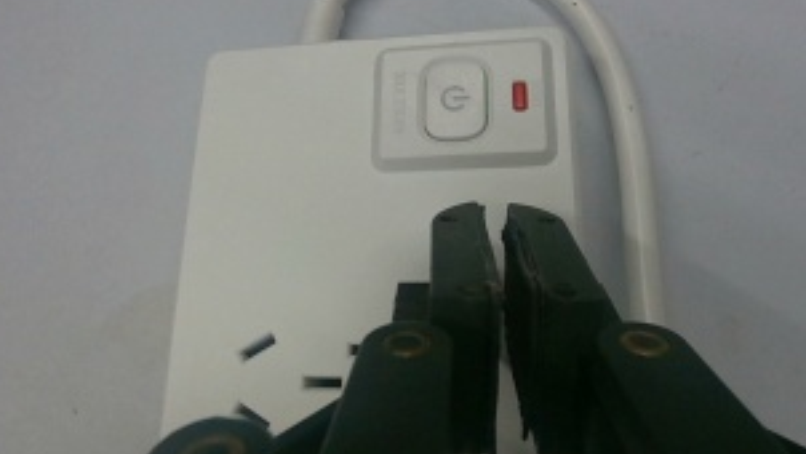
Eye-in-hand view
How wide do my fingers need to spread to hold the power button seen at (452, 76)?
1.4cm.
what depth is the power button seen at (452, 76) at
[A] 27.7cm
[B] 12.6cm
[B]
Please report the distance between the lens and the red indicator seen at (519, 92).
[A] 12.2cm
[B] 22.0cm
[A]
